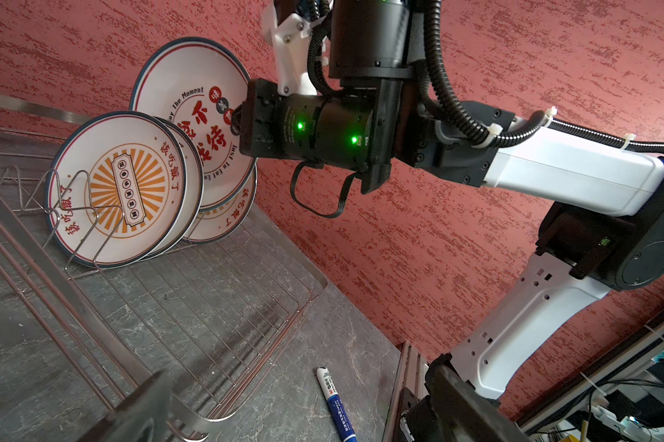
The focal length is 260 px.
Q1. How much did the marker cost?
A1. I can't tell the marker's price from the photo.

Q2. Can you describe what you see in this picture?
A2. A black and white robot arm with green lights reaches toward patterned plates standing in a wire rack on a grey surface, with a blue and white marker nearby and a mottled pinkish-red surface behind.

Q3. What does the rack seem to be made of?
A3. It seems to be made of metal wire.

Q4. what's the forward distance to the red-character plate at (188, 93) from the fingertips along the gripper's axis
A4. approx. 0.400m

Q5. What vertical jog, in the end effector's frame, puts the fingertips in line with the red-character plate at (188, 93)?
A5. 0.086m up

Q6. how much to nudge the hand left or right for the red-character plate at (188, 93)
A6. 0.169m to the left

